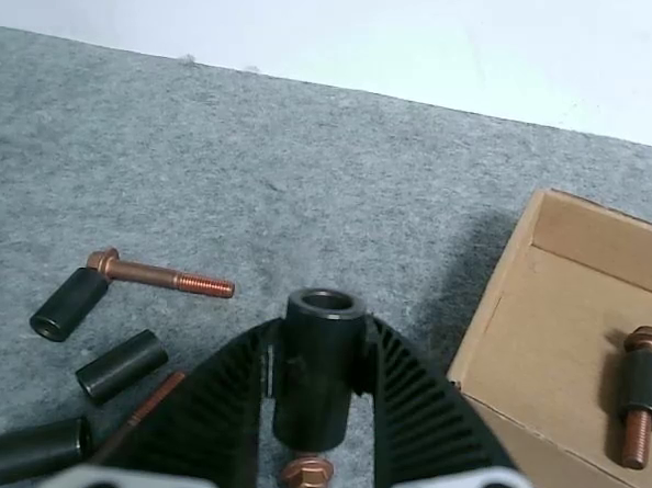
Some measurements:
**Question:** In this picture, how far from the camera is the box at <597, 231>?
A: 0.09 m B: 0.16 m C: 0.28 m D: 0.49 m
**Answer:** C

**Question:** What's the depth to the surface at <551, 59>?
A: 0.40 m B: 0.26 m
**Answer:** A

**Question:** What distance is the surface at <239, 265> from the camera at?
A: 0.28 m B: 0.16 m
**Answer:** A

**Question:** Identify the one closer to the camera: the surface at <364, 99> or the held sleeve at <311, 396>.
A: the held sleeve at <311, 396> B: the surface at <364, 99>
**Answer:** A

